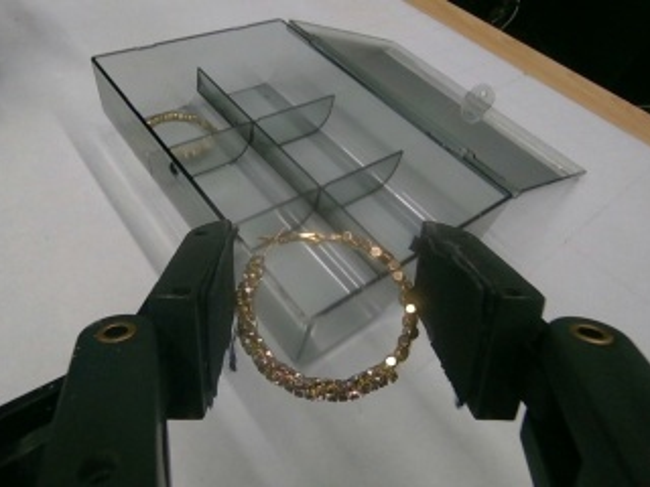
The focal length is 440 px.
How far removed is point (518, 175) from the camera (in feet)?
0.958

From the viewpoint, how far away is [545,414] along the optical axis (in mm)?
70

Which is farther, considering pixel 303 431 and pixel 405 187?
pixel 405 187

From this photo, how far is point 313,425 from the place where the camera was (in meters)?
0.168

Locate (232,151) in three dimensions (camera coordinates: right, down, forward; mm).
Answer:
(-53, -53, 249)

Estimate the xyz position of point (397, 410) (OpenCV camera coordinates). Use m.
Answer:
(0.028, 0.067, 0.178)

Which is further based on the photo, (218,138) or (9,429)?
(218,138)

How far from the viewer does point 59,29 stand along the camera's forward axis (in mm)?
304

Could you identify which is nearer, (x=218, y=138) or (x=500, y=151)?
(x=218, y=138)

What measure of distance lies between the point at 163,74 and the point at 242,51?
0.175 feet

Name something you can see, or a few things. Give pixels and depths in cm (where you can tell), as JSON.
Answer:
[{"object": "compartment box", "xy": [167, 92], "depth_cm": 25.8}, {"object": "gold beaded bracelet", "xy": [323, 313]}]

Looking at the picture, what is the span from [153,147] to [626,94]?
1.671 metres

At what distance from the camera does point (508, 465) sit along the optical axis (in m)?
0.174

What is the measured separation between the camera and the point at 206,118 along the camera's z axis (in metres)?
0.266

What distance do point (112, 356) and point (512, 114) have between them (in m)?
0.345

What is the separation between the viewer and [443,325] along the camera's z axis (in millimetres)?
92

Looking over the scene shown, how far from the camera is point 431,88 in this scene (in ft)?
1.123

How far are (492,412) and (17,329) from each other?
0.576 ft
